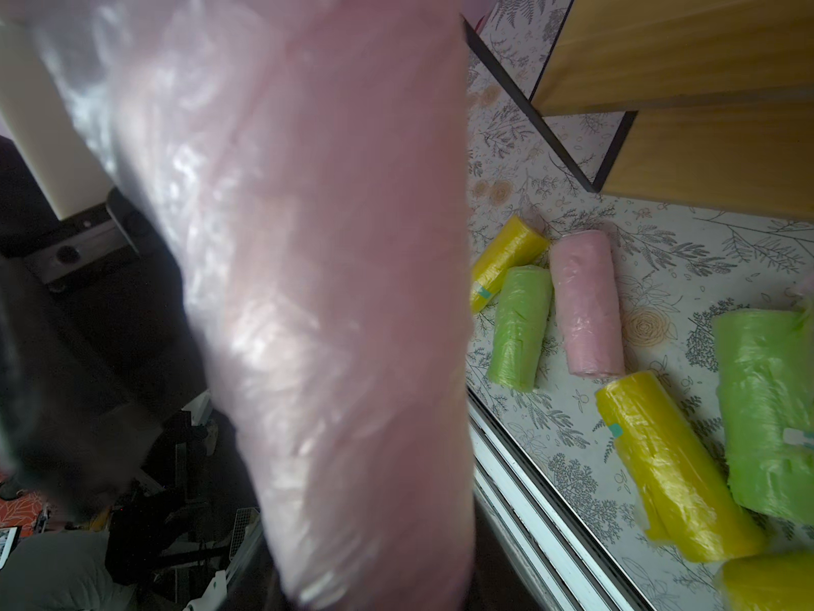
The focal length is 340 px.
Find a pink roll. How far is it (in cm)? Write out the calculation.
Position in the image: (581, 264)
Endpoints: (578, 233), (596, 377)
Size in pixels = sqrt((596 - 578)^2 + (377 - 233)^2) = 145 px
Physical size ≈ 14.3 cm
Distance from the camera = focal length * physical size / size in pixels = 340 * 14.3 / 145 = 33.5 cm
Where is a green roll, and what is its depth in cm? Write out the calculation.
Position in the image: (523, 298)
Endpoints: (507, 386), (531, 265)
Size in pixels = sqrt((531 - 507)^2 + (386 - 265)^2) = 123 px
Physical size ≈ 13.5 cm
Distance from the camera = focal length * physical size / size in pixels = 340 * 13.5 / 123 = 37.3 cm
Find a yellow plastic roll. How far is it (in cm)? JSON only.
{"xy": [696, 518], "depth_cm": 25.8}
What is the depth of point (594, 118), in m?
0.438
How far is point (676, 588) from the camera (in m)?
0.289
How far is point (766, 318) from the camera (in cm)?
25.1
